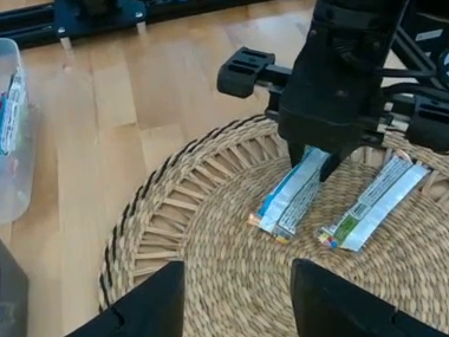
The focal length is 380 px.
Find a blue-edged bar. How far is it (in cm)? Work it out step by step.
Pixel: (290, 198)
Endpoints: (281, 181), (311, 203)
Span in pixels = √((311 - 281)² + (203 - 181)²) = 37 px
Actual span ≈ 3.3 cm
Distance from the camera = focal length · actual span / span in pixels = 380 · 3.3 / 37 = 33.9 cm
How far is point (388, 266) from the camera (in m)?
0.318
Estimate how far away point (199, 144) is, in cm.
40.3
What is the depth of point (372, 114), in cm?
26.3
